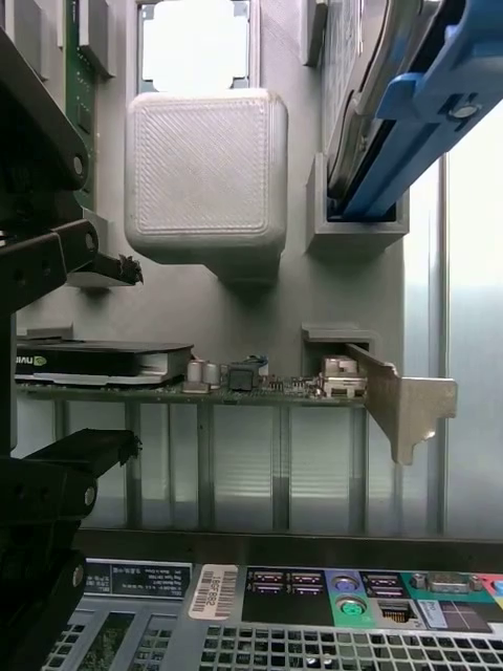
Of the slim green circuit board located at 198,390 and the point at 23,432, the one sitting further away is the point at 23,432.
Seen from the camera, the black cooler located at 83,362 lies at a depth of fourteen centimetres.
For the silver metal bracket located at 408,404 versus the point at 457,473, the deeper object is the point at 457,473.
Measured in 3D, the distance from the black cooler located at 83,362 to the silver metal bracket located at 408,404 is ten centimetres.
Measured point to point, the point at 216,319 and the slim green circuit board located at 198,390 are eight centimetres apart.
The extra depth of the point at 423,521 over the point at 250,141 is fourteen centimetres.
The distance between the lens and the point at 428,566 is nineteen centimetres.
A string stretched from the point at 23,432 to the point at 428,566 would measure twenty-two centimetres.
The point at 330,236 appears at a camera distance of seventeen centimetres.
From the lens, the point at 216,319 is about twenty-one centimetres away.
